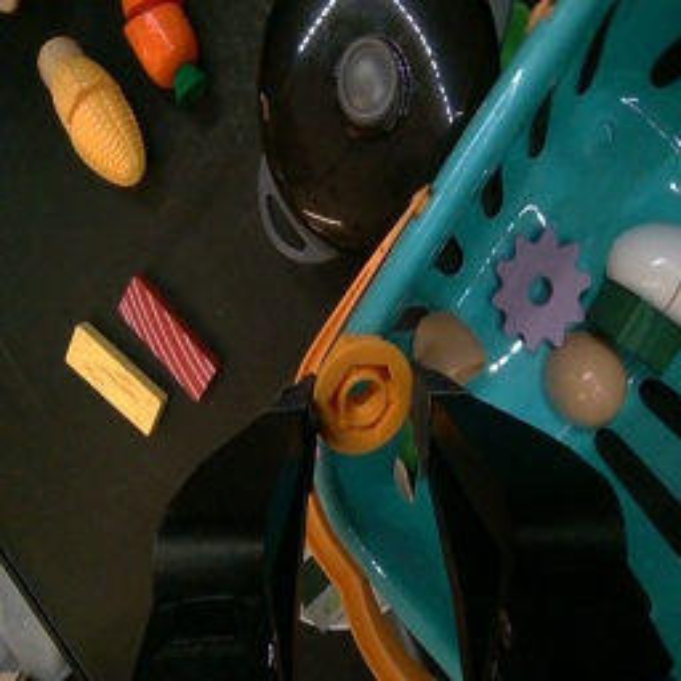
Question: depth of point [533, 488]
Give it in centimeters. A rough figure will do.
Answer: ~8cm

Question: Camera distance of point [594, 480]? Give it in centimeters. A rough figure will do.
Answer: ~8cm

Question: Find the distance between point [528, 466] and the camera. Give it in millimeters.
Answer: ~81mm

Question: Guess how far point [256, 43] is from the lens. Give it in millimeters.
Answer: ~261mm

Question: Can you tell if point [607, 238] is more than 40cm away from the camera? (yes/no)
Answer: no

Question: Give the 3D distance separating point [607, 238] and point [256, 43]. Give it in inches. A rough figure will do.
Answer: ~9in

